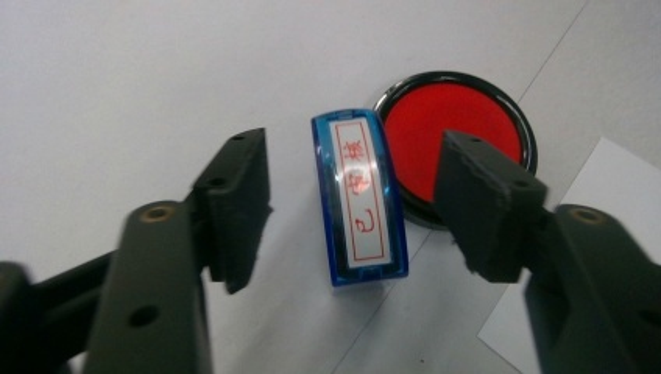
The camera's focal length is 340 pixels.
> farther from camera: the spot at pixel 463,167 or the spot at pixel 304,151? Reply in plain English.
As for the spot at pixel 463,167 and the spot at pixel 304,151, the farther away is the spot at pixel 304,151.
> Say the depth of the spot at pixel 86,278. Reply in plain English.
The depth at the spot at pixel 86,278 is 0.067 m.
> I'd like to know which is nearer the camera: the spot at pixel 580,31 or the spot at pixel 406,134. Reply in plain English.
Looking at the spot at pixel 580,31 and the spot at pixel 406,134, the camera sits closer to the spot at pixel 406,134.
> Is the spot at pixel 579,214 located more distant from the camera compared to the spot at pixel 136,161? True or false?
False.
> Using depth, how far is the spot at pixel 304,151 from the spot at pixel 136,161? Reply in plain English.
As the crow flies, the spot at pixel 304,151 to the spot at pixel 136,161 is 0.075 m.
